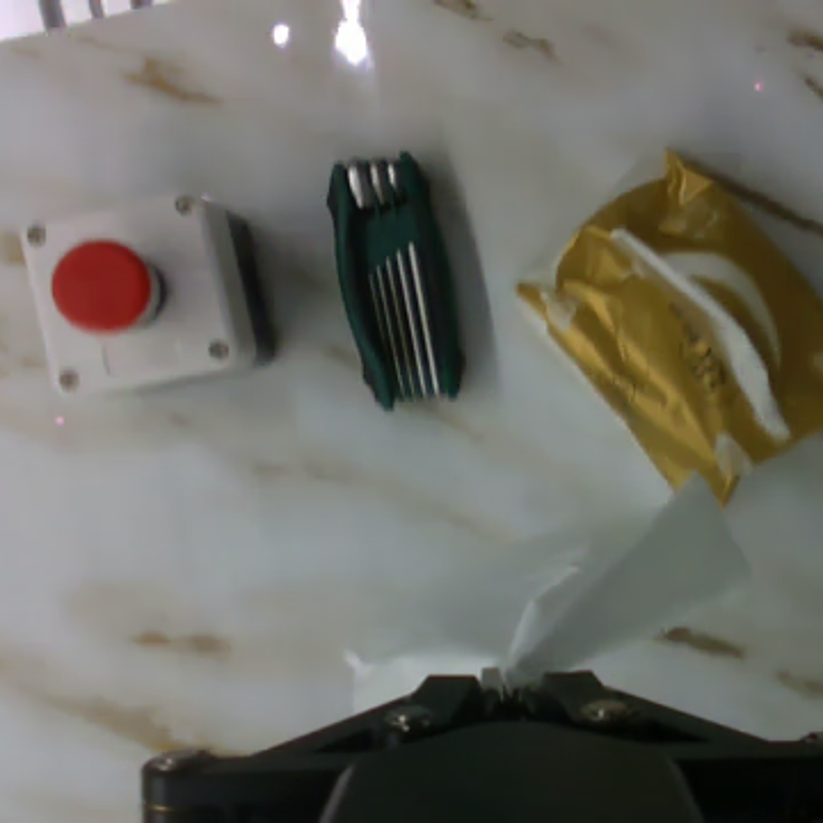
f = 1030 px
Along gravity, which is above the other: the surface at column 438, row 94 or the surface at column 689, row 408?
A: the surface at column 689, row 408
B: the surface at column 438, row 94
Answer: A
